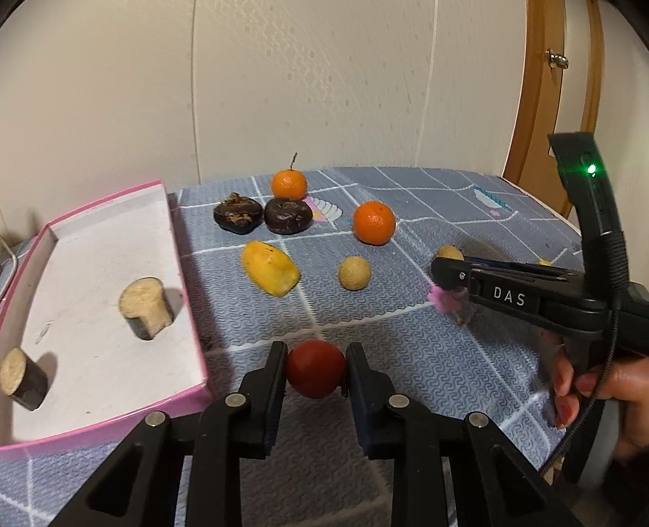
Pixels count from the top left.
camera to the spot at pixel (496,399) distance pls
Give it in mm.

121 mm.

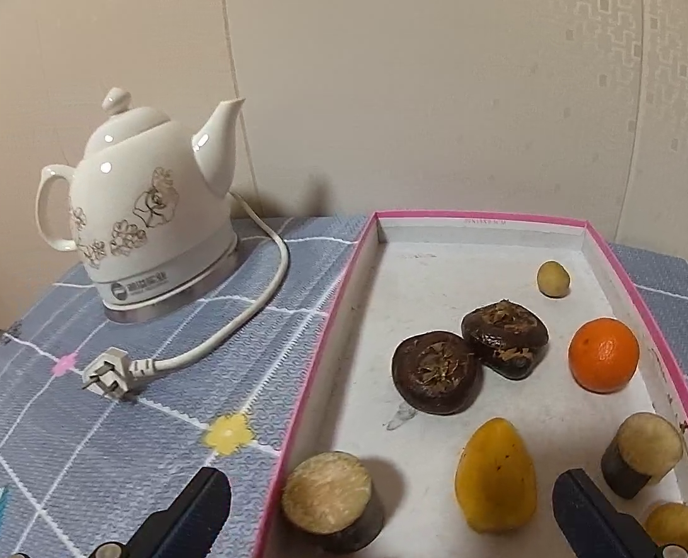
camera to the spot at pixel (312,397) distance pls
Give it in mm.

166 mm.

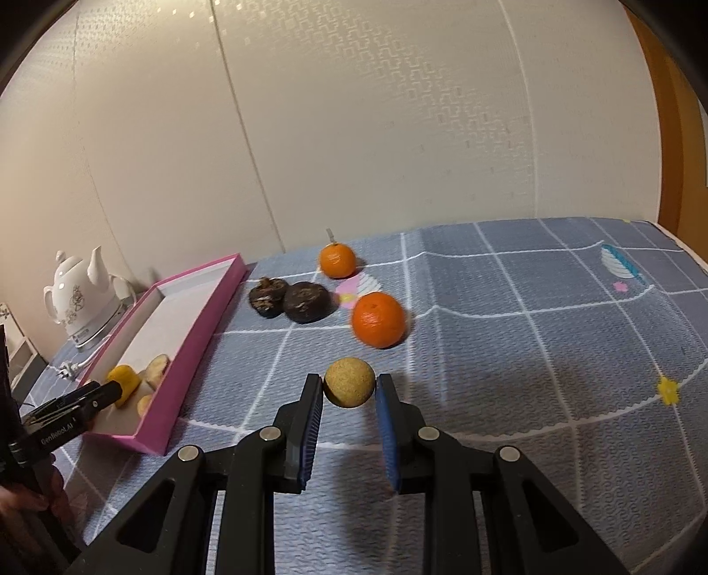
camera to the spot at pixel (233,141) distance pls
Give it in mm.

308 mm.

